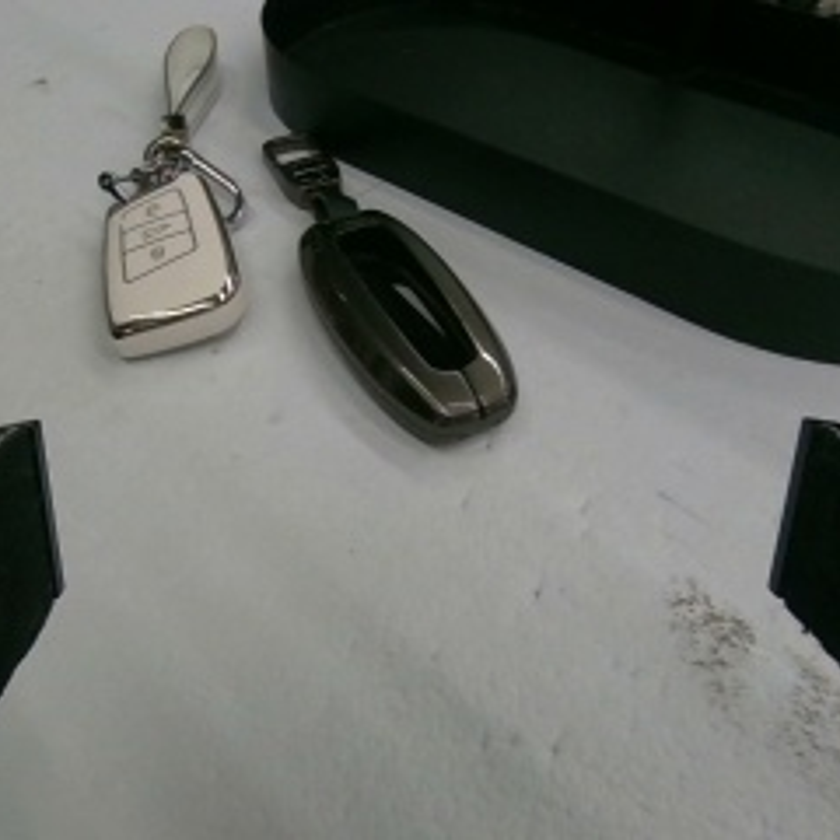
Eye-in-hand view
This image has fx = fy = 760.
Input: Turn this picture through a full turn: is the black oval tray near x=799, y=176 then on the right or left of it?
Output: right
Input: To spot the white fob near the end of an edge-to-edge sweep of the photo, should the sweep begin at the left or right edge?
Output: right
